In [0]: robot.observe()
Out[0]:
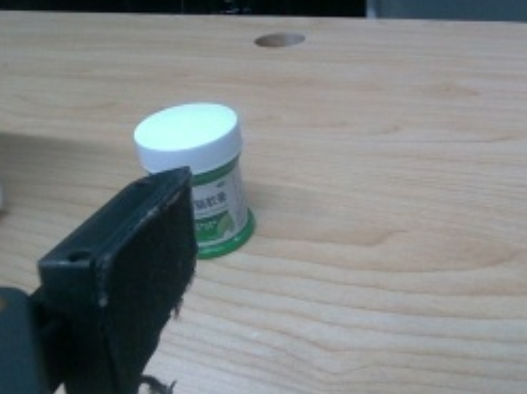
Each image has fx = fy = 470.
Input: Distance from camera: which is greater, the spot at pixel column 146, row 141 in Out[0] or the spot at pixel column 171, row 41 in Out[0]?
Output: The spot at pixel column 171, row 41 in Out[0]
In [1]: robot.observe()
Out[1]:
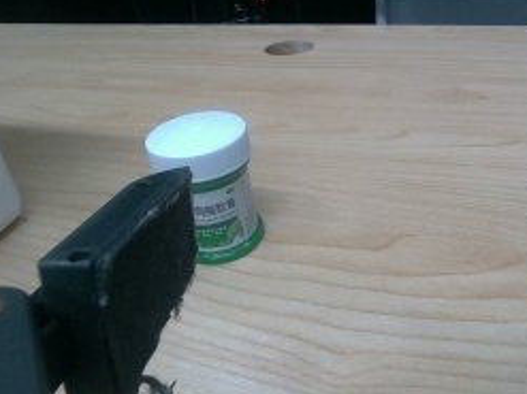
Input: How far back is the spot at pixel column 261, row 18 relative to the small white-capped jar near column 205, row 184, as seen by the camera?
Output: Roughly 200.1 centimeters
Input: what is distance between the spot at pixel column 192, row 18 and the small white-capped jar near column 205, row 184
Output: Roughly 221.5 centimeters
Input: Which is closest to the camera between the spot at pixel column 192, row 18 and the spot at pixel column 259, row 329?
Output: The spot at pixel column 259, row 329
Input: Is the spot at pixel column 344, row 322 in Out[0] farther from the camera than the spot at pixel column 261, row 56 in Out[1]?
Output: No
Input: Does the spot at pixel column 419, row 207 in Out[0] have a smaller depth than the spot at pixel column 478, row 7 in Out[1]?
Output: Yes
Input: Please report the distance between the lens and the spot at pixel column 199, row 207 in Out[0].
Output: Roughly 18.8 centimeters
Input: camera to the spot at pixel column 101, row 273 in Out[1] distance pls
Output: Roughly 6.5 centimeters
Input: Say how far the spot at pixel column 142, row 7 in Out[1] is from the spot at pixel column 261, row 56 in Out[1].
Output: Roughly 201.9 centimeters
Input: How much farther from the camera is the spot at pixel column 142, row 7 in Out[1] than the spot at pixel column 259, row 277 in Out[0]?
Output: 203.6 centimeters
